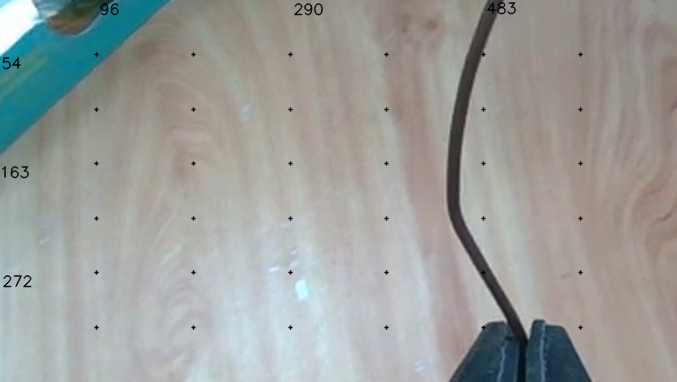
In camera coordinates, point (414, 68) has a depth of 0.35 meters.
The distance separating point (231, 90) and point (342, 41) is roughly 0.05 meters.
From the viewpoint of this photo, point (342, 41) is 0.36 meters away.
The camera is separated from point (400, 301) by 0.32 meters.
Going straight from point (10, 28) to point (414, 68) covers 0.15 meters.
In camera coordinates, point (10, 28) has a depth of 0.34 meters.
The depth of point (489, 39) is 0.35 meters.
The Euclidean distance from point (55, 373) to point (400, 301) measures 0.13 meters.
